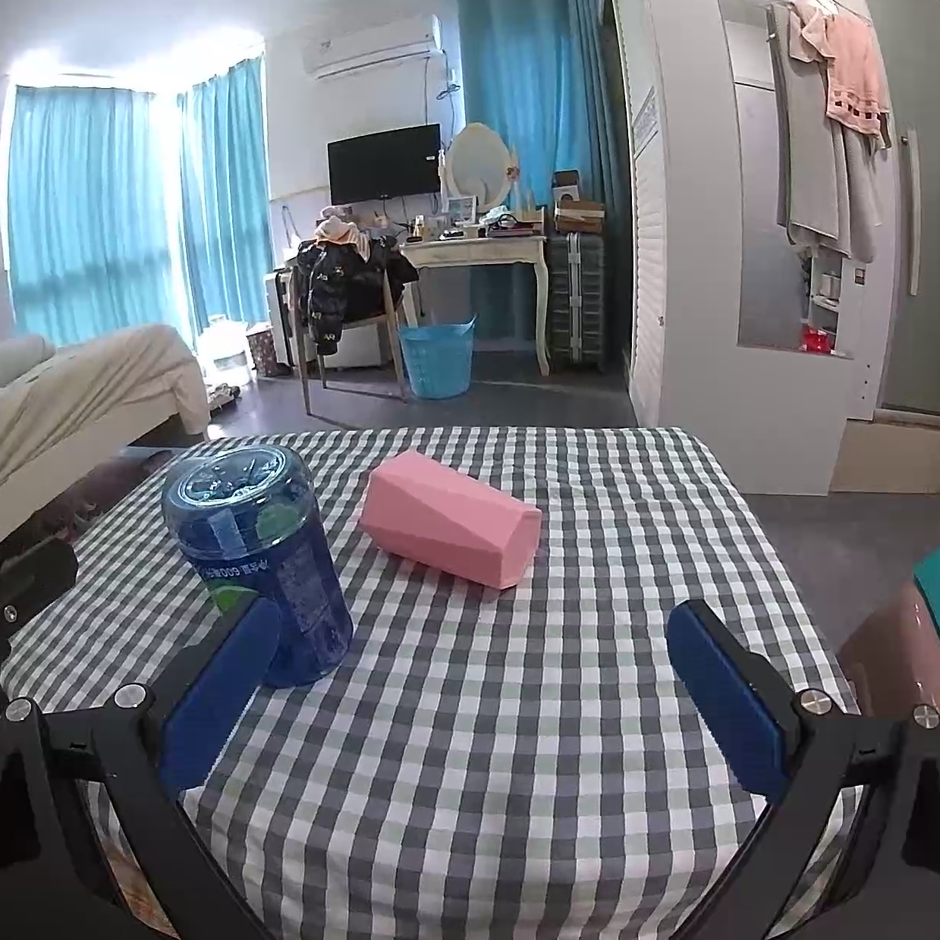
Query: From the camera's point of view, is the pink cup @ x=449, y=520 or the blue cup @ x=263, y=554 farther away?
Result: pink cup
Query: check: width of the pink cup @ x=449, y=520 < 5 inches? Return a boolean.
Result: True
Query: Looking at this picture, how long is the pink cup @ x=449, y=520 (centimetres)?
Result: 10.8
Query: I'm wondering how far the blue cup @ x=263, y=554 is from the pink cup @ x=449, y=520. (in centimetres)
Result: 11.0
